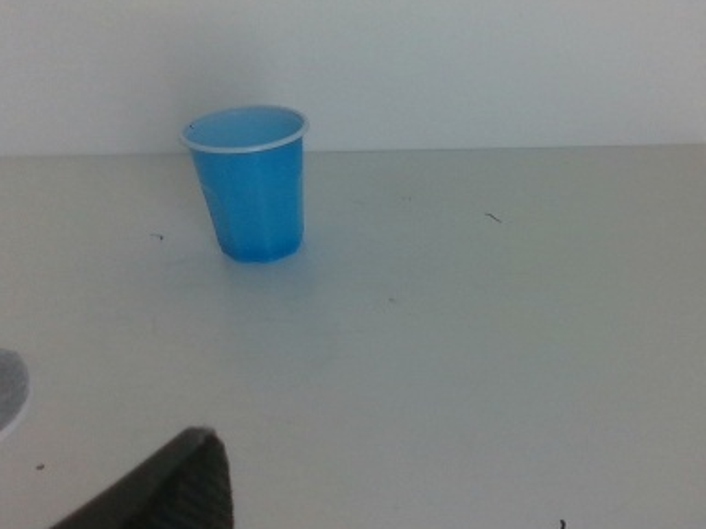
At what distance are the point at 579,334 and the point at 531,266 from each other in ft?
0.239

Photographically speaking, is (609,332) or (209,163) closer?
(609,332)

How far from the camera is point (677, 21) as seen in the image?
1.907 ft

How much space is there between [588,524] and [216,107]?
0.440 m

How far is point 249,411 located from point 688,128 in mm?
420

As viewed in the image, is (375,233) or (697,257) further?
(375,233)

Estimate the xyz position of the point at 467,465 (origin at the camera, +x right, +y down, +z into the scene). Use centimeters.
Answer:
(4.8, 8.5, 35.0)

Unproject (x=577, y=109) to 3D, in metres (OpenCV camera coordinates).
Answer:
(0.171, -0.118, 0.622)

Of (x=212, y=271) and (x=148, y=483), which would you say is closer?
(x=148, y=483)

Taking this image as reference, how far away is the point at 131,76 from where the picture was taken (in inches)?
25.11

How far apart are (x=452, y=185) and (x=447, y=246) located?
0.089m

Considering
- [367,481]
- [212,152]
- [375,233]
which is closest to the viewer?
[367,481]

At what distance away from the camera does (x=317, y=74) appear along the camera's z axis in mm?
625

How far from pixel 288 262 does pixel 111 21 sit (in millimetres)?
241

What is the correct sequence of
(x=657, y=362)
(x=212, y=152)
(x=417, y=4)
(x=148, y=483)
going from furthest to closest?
(x=417, y=4) → (x=212, y=152) → (x=657, y=362) → (x=148, y=483)

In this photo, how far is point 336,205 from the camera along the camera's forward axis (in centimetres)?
57.3

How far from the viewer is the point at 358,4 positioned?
1.953 feet

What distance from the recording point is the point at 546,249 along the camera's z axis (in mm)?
505

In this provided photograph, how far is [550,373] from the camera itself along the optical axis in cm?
39.9

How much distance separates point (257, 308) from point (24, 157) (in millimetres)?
303

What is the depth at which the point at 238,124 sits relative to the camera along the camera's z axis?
521 millimetres

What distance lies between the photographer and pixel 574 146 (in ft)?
2.100

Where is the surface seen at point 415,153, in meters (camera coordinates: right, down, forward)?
(0.048, -0.086, 0.645)
